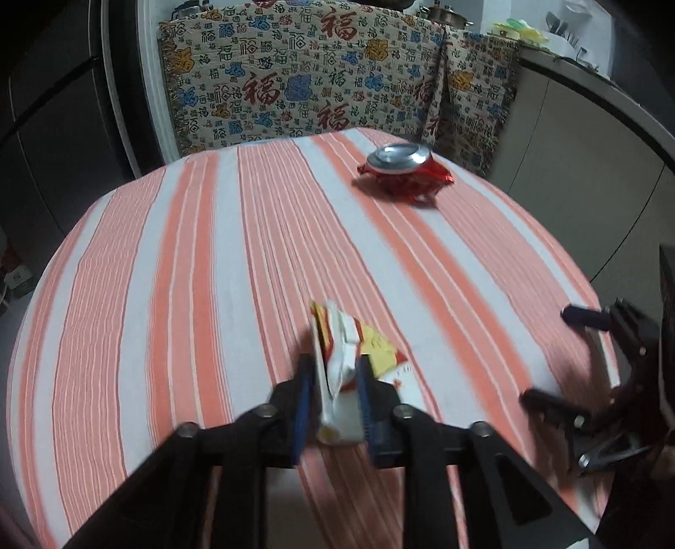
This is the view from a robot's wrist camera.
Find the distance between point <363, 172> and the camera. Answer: The depth is 0.276 meters.
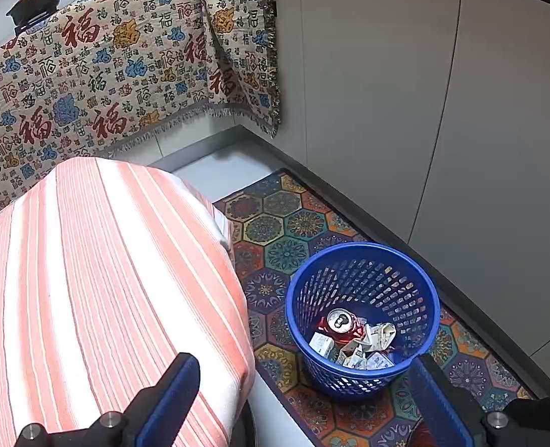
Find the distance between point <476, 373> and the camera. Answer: The depth is 0.569 meters.
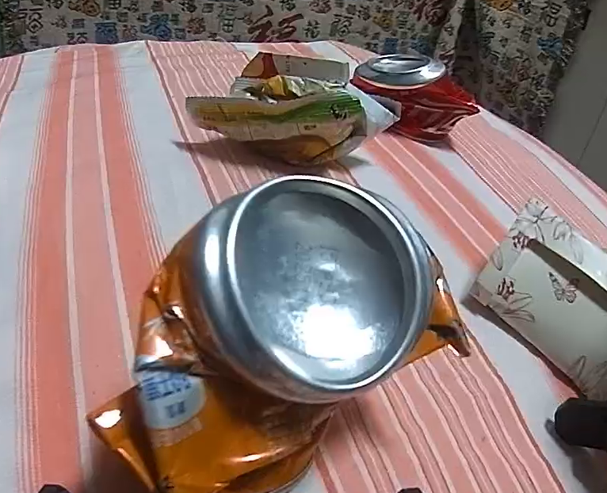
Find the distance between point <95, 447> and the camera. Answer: The depth is 0.122 meters.
